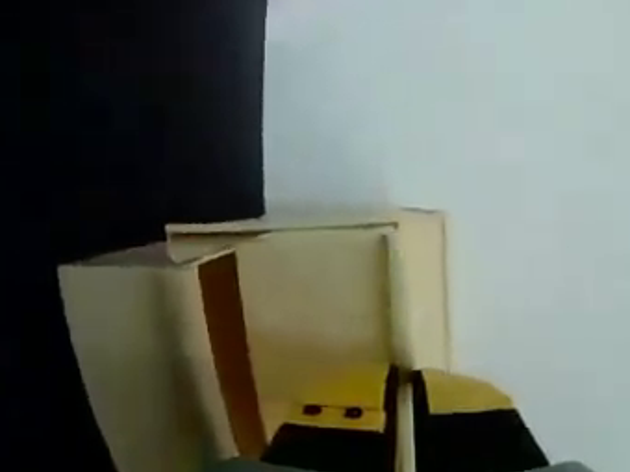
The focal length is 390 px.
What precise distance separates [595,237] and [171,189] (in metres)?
0.460

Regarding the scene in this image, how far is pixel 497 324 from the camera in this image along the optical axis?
0.414m

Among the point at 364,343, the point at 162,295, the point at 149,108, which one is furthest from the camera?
the point at 149,108

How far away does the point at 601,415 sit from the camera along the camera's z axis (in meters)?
0.411

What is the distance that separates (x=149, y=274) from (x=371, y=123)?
35.2cm

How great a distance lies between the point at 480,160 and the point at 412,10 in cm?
19.7

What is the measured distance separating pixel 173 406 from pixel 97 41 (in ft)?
0.434

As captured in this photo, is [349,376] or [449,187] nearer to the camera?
[349,376]

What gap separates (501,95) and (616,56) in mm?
199

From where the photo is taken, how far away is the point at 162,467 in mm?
111

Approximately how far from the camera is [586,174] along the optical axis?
388 millimetres

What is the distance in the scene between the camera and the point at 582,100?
38.1 centimetres

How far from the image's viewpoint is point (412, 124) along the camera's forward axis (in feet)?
1.334

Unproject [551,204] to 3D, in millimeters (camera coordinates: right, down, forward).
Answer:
(272, -33, 396)

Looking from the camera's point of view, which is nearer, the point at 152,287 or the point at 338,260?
the point at 152,287

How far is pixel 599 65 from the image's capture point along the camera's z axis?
373 mm

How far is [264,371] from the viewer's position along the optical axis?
0.434ft

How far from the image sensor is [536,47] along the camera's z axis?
382mm

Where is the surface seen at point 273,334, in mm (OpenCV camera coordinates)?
(-15, 33, 129)

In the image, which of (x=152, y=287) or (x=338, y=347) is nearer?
(x=152, y=287)

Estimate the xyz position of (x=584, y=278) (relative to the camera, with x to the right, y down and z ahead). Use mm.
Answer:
(324, 62, 398)

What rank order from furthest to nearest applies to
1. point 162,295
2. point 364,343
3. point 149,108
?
point 149,108, point 364,343, point 162,295

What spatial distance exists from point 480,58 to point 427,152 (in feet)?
0.440
